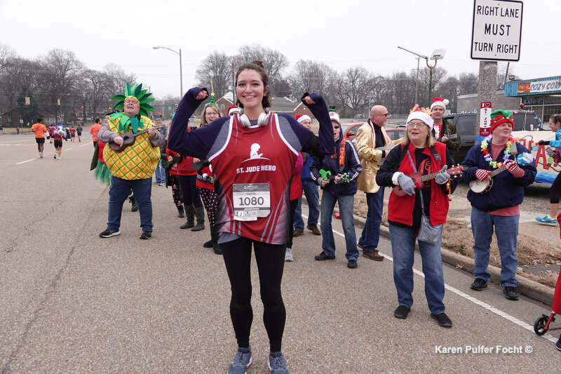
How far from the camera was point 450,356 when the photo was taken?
3.19 meters

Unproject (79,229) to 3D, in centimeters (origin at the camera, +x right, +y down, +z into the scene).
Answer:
(-333, 71, 694)

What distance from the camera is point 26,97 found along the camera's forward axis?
246 feet

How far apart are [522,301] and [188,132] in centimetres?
383

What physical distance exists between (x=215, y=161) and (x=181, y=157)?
4.14 m

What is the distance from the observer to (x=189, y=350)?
318 centimetres

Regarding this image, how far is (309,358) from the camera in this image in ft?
10.2

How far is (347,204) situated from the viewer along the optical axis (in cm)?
538

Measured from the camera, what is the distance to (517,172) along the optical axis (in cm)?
415

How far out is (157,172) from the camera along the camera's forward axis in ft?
42.3

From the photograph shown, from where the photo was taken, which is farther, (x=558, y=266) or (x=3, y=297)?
(x=558, y=266)

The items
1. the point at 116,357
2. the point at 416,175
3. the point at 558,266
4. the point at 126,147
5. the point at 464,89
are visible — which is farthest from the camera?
the point at 464,89

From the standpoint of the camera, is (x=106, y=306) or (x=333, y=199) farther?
(x=333, y=199)

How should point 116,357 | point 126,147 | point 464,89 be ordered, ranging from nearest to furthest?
point 116,357 → point 126,147 → point 464,89

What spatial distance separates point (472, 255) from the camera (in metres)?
5.50

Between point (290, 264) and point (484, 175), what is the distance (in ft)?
8.32

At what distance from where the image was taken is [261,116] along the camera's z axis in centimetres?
254

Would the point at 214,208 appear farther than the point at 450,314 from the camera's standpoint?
Yes

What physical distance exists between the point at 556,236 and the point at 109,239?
6876 mm

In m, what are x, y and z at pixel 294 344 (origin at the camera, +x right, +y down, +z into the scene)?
(0.11, 1.24, 3.29)

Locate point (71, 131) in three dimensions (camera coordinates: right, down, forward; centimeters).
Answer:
(-2190, -582, 4394)

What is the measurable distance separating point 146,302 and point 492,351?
307 cm

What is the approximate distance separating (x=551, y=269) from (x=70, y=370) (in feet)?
17.0
